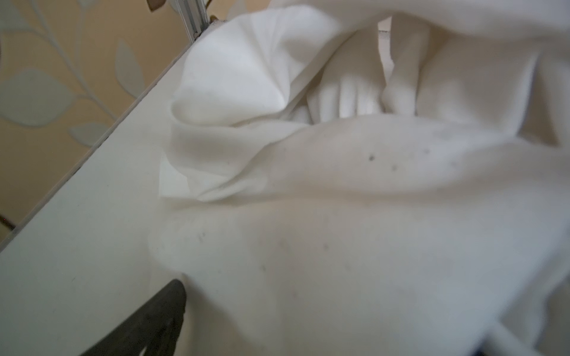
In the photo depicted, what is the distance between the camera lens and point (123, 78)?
0.287m

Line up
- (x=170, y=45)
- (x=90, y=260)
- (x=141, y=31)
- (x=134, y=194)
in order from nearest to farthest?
(x=90, y=260) < (x=134, y=194) < (x=141, y=31) < (x=170, y=45)

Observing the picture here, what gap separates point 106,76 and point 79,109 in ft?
0.183

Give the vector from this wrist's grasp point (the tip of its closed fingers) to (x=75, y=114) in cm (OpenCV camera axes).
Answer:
(-25.1, -12.1, 14.6)

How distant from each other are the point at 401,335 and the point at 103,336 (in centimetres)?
18.5

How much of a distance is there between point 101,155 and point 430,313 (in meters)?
0.325

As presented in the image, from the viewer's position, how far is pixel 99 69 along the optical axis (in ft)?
0.847

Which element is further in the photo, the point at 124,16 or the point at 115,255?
the point at 124,16

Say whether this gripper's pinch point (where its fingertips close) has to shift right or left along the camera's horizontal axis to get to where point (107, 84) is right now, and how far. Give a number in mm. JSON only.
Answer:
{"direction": "left", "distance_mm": 239}

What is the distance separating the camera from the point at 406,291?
0.250ft

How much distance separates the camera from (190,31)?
0.391 m

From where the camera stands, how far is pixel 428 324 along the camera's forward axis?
6.7 cm

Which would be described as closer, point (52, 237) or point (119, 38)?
point (52, 237)

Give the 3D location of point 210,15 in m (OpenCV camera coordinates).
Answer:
(-0.155, -0.315, 0.415)

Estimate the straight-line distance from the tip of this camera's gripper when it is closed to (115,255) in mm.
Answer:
156

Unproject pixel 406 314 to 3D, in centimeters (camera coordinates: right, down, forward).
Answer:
(4.6, 4.9, 7.6)

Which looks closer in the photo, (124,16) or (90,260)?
(90,260)

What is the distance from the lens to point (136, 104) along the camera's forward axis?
11.83 inches

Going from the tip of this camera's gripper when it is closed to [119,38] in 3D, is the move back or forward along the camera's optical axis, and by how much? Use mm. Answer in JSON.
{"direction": "forward", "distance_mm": 181}

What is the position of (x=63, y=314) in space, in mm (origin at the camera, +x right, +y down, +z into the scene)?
(-161, 94, 145)

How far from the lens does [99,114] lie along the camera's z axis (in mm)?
263

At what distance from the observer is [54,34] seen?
21.4 cm

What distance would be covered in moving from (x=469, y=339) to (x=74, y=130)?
375 mm

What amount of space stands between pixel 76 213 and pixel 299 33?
0.243 m

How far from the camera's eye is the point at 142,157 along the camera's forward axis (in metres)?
0.232

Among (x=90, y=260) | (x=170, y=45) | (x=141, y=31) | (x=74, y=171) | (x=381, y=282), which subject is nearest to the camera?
(x=381, y=282)

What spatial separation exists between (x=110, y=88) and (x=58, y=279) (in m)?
0.230
